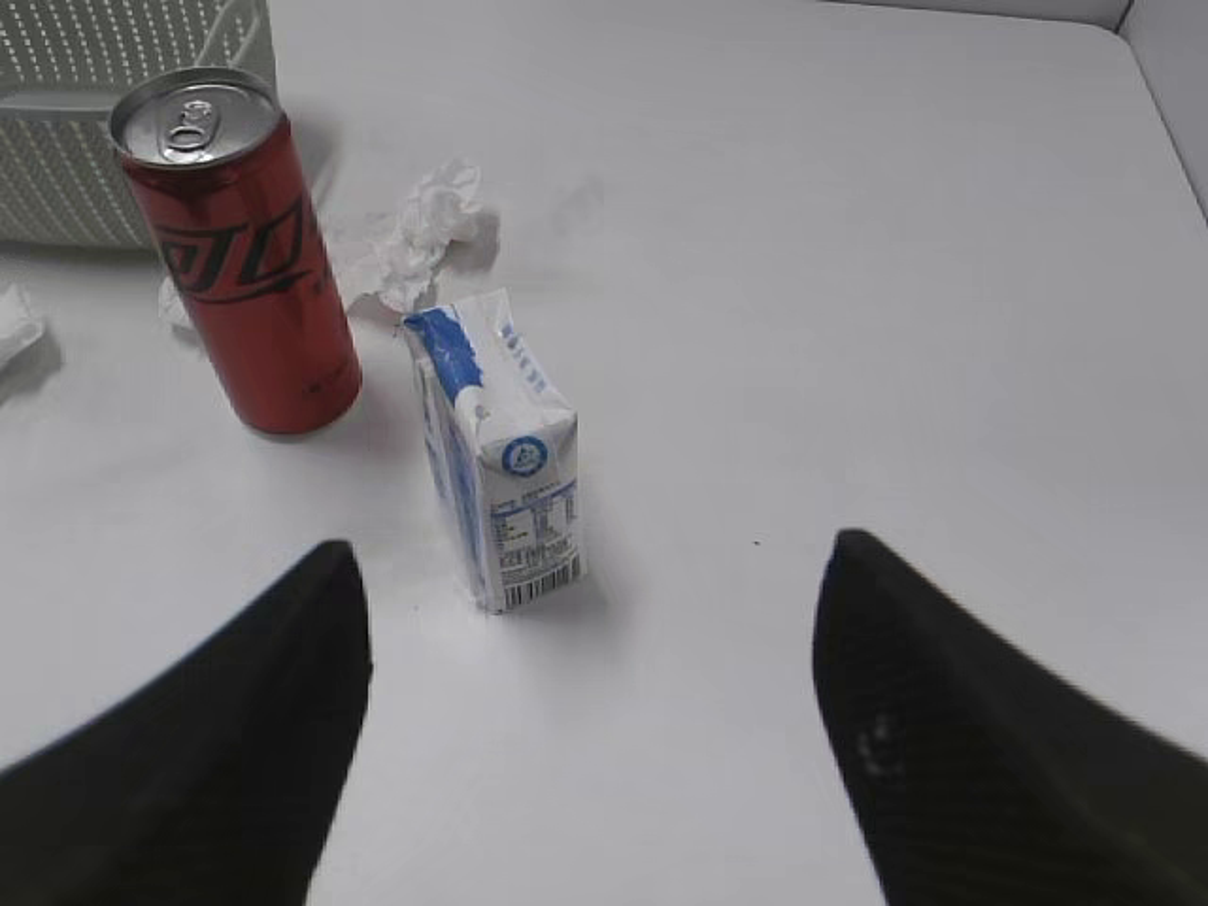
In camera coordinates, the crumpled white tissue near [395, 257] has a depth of 45 cm.
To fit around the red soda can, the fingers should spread 5 cm.
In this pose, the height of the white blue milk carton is 10 cm.
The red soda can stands 14 cm high.
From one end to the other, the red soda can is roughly 15 cm.
